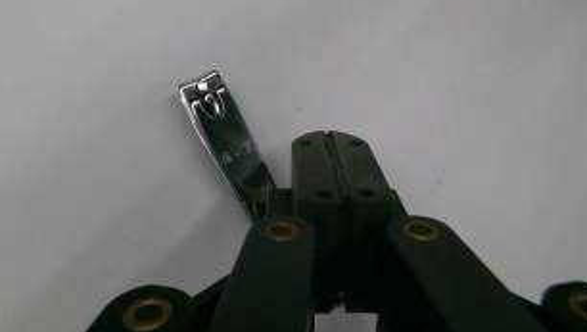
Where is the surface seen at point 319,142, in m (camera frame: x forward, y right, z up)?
(0.102, 0.006, 0.006)

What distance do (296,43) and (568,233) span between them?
0.10 metres

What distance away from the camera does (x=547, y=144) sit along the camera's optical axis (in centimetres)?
13.3

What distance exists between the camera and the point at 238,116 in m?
0.11

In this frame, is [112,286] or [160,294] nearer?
[160,294]

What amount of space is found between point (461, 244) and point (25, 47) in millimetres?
122

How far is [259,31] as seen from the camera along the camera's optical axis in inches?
5.10

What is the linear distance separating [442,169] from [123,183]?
0.295 feet

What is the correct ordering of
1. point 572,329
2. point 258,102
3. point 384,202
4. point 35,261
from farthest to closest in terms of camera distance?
point 258,102 → point 35,261 → point 384,202 → point 572,329

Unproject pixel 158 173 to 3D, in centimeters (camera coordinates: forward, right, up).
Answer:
(11.0, -3.6, -0.2)

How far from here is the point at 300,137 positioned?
0.373 ft

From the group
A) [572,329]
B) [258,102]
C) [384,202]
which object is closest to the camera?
[572,329]

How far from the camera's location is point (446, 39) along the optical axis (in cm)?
14.0

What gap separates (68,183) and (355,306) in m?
0.08

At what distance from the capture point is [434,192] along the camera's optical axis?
0.12 meters

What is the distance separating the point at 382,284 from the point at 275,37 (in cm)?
8.5

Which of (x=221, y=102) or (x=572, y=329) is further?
(x=221, y=102)

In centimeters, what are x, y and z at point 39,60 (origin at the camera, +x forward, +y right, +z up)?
(11.5, -7.0, 2.9)

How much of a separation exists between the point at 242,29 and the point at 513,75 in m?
0.09

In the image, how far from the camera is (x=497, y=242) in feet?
0.39

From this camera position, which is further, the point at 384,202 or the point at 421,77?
the point at 421,77

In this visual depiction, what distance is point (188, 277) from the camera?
4.06 inches

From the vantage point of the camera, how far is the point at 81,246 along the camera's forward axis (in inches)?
4.01
